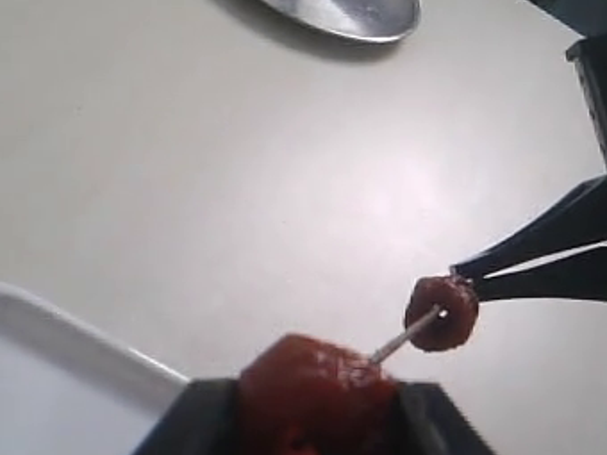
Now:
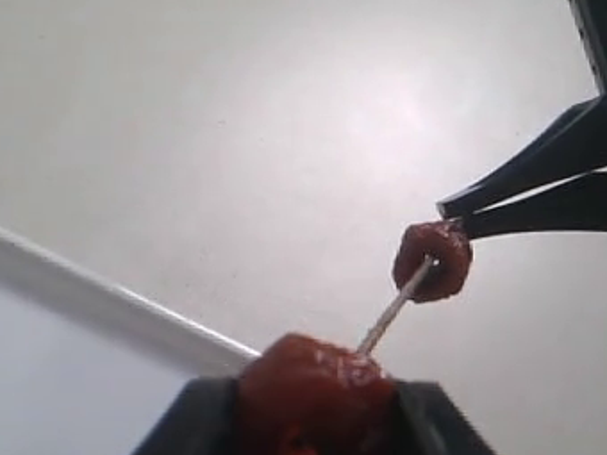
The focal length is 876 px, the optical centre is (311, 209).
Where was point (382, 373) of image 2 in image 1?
on the gripper
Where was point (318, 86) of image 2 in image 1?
[338, 169]
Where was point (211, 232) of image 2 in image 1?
[235, 308]
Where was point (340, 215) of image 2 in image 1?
[358, 293]
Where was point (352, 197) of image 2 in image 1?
[370, 276]
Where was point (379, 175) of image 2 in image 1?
[396, 256]
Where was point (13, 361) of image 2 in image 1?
[46, 428]
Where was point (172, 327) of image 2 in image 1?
hidden
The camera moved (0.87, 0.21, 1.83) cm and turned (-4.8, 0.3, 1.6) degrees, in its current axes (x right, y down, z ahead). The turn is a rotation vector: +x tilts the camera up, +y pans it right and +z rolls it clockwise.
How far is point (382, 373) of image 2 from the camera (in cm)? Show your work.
Match in image 1: it moves with the camera, so can't triangulate
Depth ~ 11.8 cm
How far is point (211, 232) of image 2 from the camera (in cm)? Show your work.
Match in image 1: (235, 308)
Lens distortion: small
Without the rotation = (235, 308) rotated by (4.8, -0.3, -1.6) degrees = (233, 236)
Shift in x = 233 - 211 = 22 px
Pixels from centre = 233 - 311 = -78 px
Depth = (focal length * move right - pixels from centre * move ahead) / shift = (876 * 0.87 - (-78) * 1.83) / 22 = (762.12 - (-142.74)) / 22 = 904.86 / 22 = 41.1 cm
